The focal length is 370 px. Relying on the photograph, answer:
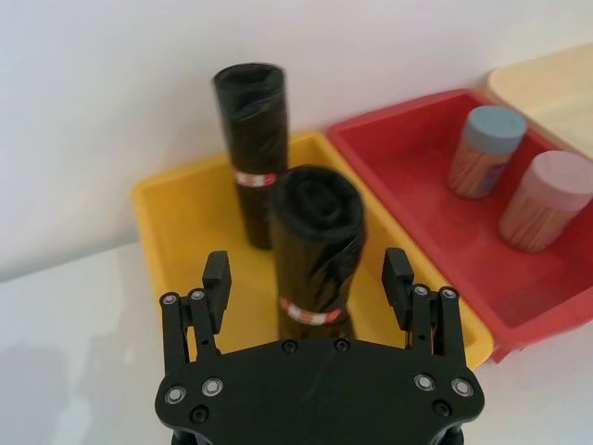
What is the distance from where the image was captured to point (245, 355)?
10.9 centimetres

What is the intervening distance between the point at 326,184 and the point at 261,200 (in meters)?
0.127

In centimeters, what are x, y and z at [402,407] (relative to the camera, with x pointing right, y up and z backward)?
(2.8, -4.8, -9.4)

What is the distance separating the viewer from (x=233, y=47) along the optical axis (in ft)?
0.890

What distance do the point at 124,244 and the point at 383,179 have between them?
0.278 metres

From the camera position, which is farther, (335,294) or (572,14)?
(572,14)

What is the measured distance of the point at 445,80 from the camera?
39.6 cm

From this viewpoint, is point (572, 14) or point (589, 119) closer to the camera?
point (572, 14)

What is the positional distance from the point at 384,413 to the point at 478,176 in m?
0.324

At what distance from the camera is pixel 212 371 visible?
0.105 metres

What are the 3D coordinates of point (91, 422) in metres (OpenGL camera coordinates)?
(-0.142, -0.137, -0.250)

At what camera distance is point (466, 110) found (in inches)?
15.75

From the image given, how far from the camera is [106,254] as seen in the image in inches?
13.51

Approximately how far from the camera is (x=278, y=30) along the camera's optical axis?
27.3 cm

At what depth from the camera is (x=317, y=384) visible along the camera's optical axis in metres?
0.101

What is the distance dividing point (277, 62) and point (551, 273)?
0.989 ft

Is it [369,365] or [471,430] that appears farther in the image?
[471,430]
